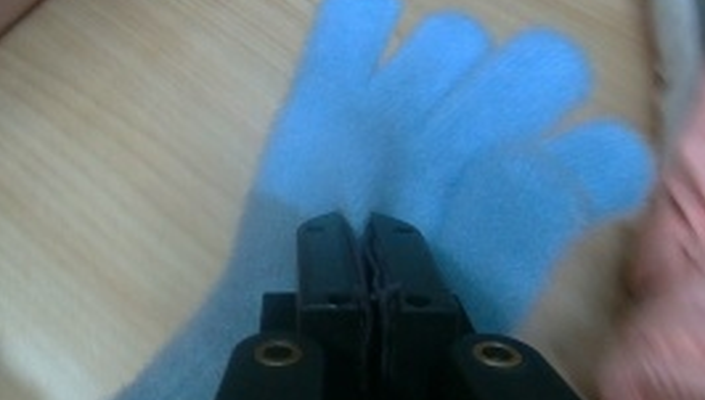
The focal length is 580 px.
Operator: Roughly how far is the blue glove at [449, 120] from pixel [11, 83] in the actual scene, in cm?
Robot: 16.8
Operator: Out of the blue glove at [449, 120] and pixel [428, 17], which is closer in?
Robot: blue glove at [449, 120]
Operator: Does pixel [11, 83] lie beyond 11 centimeters of the camera? (yes/no)
Robot: Yes.
